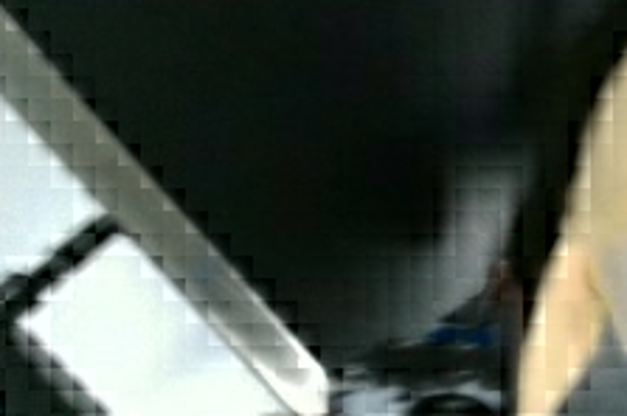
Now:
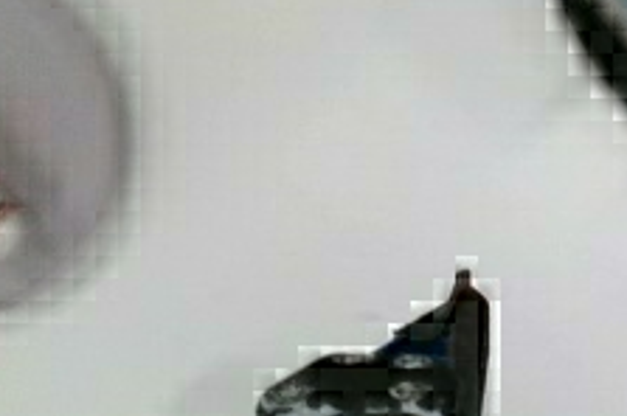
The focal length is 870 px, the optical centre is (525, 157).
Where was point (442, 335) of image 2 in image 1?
on the gripper
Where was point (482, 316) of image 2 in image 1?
on the gripper
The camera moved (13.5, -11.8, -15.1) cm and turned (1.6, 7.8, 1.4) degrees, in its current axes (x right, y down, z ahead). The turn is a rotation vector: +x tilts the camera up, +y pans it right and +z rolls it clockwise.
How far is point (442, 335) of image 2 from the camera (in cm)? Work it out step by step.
In image 1: it moves with the camera, so can't triangulate
Estimated depth ≈ 13.0 cm
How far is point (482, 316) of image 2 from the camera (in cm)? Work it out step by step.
In image 1: it moves with the camera, so can't triangulate
Estimated depth ≈ 14.3 cm
